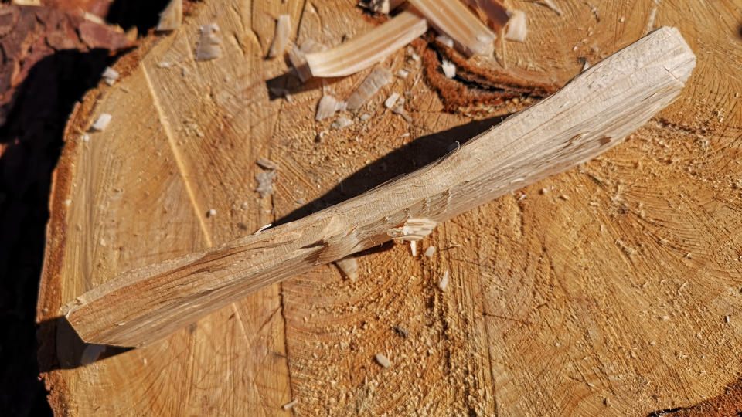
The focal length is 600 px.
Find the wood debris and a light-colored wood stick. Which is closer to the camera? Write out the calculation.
Wood debris: at (368, 46), depth ≈ 24.7 cm
Light-colored wood stick: at (399, 199), depth ≈ 20.6 cm
Compare the depths: 20.6 < 24.7
Answer: light-colored wood stick
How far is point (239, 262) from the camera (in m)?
0.208
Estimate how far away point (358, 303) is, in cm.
22.9
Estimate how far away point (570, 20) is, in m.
0.241
